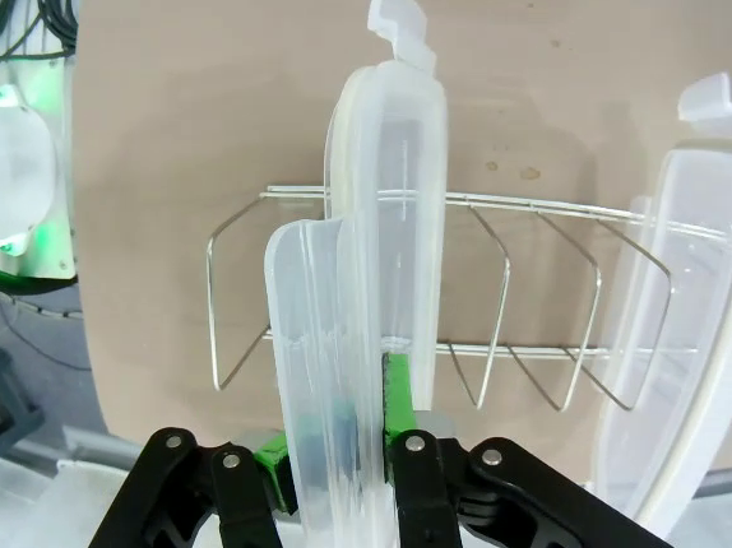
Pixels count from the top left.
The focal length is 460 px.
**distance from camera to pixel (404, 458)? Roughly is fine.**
10 cm

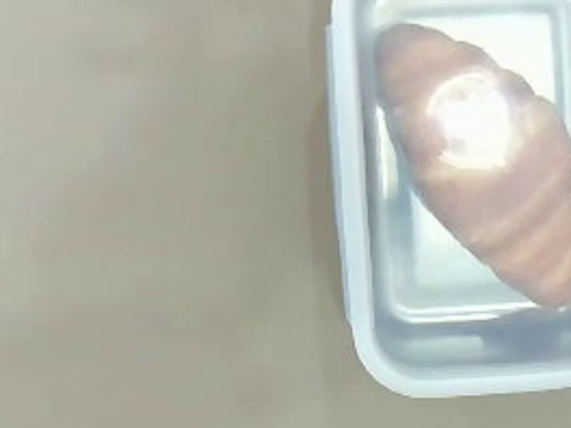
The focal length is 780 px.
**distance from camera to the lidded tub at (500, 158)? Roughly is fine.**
31 cm

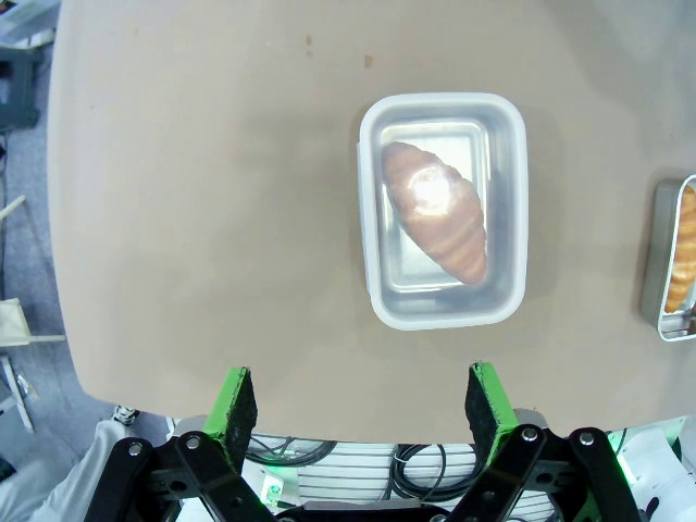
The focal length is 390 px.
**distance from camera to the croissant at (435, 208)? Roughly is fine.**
31 cm

